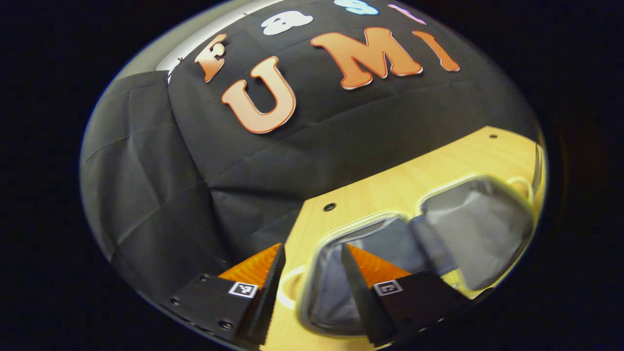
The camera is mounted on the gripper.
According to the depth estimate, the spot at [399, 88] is 449 mm from the camera.
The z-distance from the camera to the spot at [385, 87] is 460 mm.
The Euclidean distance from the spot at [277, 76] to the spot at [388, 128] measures 503 mm.
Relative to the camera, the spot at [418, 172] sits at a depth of 514 mm.
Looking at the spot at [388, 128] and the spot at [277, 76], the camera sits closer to the spot at [277, 76].
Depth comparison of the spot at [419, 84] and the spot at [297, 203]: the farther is the spot at [297, 203].
